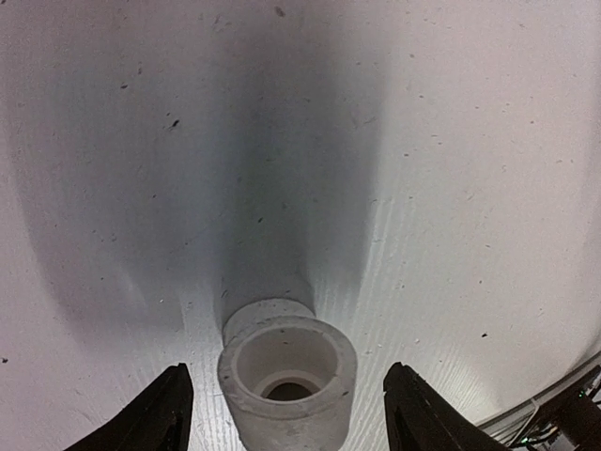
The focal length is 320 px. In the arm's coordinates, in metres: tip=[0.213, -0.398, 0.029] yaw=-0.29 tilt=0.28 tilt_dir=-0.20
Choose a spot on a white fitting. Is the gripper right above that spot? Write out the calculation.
White fitting: pixel (286, 370)
Spot straight below the gripper: (273, 325)
Error right in the picture: about -0.003 m
Error up in the picture: about 0.014 m (as if seen from straight overhead; perspective puts the point's pixel below the landing spot)
Picture right, in the arm's axes = (cos(yaw), sin(yaw)) = (cos(-0.29), sin(-0.29)) = (0.958, -0.286)
Picture up, in the arm's axes = (-sin(yaw), cos(yaw)) = (0.286, 0.958)
Move = error right * picture right + error up * picture up = -0.003 * (0.958, -0.286) + 0.014 * (0.286, 0.958) = (0.001, 0.014) m
New position = tip + move = (0.213, -0.398) + (0.001, 0.014) = (0.214, -0.384) m
Distance to move = sqrt(0.001^2 + 0.014^2) = 0.014 m
Lined up (within 0.02 m)? 0.014 < 0.02, so yes
